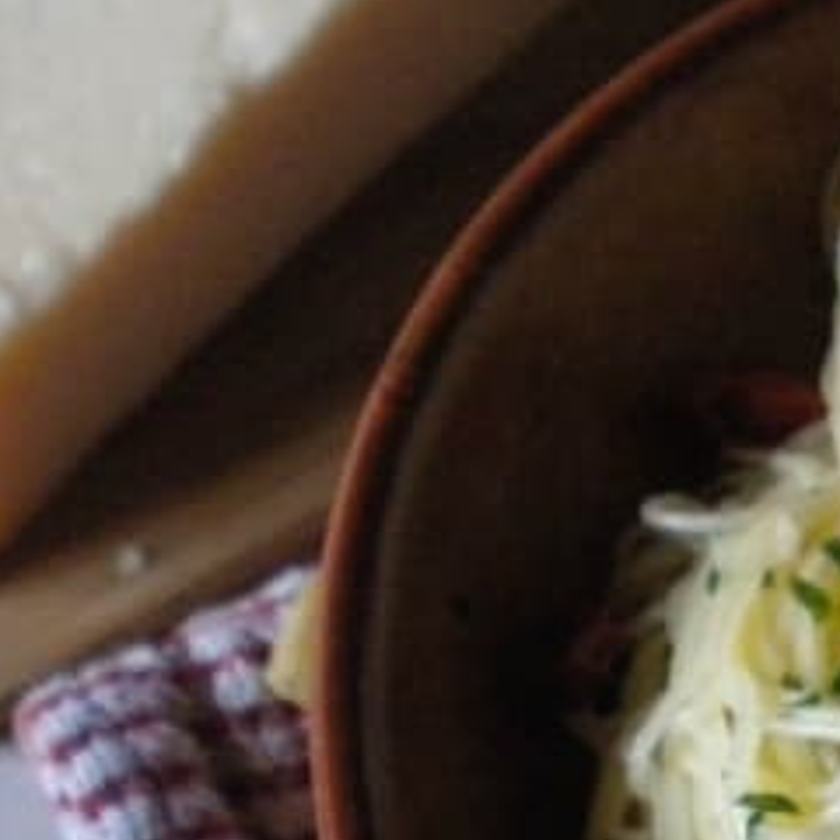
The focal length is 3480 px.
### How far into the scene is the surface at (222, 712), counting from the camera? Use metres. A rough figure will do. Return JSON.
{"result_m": 0.36}

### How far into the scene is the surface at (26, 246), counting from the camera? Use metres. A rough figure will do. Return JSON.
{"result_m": 0.38}

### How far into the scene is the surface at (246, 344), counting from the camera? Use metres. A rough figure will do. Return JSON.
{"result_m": 0.41}

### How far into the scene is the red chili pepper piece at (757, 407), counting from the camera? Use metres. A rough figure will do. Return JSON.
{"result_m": 0.38}

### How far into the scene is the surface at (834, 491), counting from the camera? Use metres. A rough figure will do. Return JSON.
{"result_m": 0.36}

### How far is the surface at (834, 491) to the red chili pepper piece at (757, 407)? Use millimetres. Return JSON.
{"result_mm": 21}

